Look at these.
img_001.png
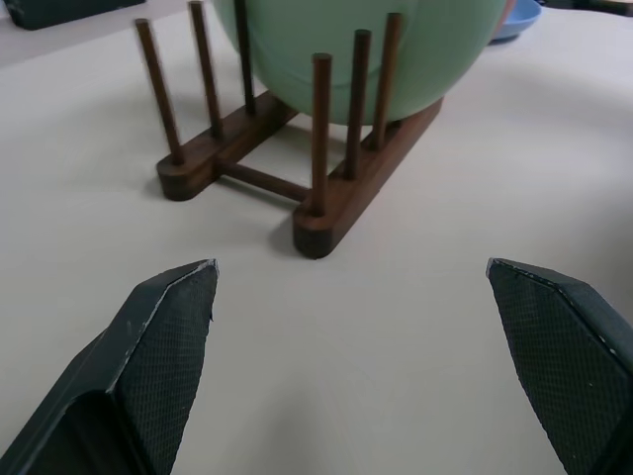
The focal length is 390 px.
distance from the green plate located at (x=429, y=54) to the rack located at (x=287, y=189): 4.3 in
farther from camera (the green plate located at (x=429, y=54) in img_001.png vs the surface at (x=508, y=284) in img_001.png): The green plate located at (x=429, y=54) in img_001.png
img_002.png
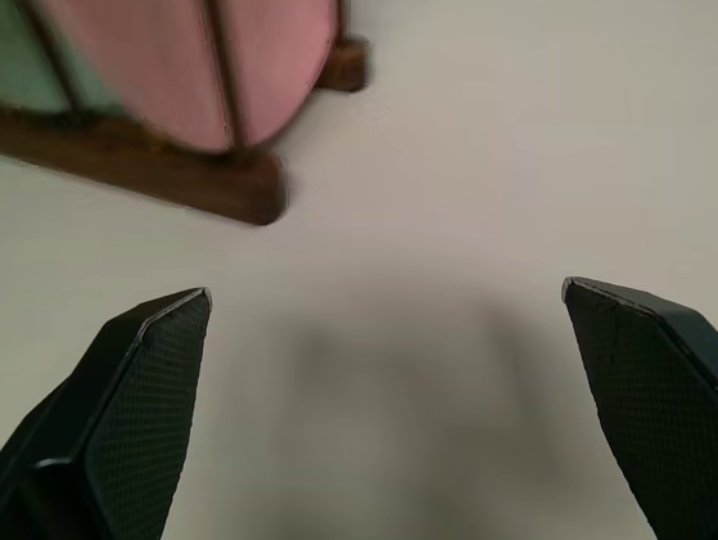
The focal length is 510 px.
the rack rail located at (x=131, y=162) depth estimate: 7.9 in
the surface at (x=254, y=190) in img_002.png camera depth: 7.4 in
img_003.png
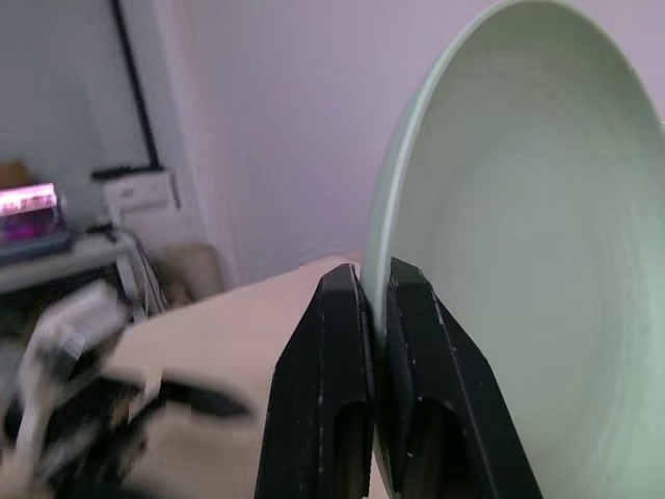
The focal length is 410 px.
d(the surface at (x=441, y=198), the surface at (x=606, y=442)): 4.6 in
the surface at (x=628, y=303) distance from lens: 6.8 in
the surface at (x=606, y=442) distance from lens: 5.9 in
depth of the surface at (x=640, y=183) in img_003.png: 6.6 in
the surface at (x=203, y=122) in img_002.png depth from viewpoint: 6.6 in
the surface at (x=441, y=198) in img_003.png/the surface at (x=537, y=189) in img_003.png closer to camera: The surface at (x=441, y=198) in img_003.png
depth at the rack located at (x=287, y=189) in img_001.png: 9.1 in
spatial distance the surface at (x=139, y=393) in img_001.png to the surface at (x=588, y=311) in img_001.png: 3.0 in
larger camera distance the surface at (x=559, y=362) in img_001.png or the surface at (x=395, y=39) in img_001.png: The surface at (x=395, y=39) in img_001.png
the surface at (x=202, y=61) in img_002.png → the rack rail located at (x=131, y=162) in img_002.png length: 2.7 in
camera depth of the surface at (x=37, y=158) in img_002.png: 8.5 in
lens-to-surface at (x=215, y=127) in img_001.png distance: 10.1 in
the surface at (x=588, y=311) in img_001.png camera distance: 2.7 in
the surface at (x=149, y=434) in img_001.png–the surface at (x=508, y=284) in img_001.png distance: 3.2 in
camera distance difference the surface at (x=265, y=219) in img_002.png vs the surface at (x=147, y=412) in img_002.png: 4.9 in
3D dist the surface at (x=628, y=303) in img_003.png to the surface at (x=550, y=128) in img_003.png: 3.3 in
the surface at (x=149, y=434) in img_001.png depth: 2.5 in
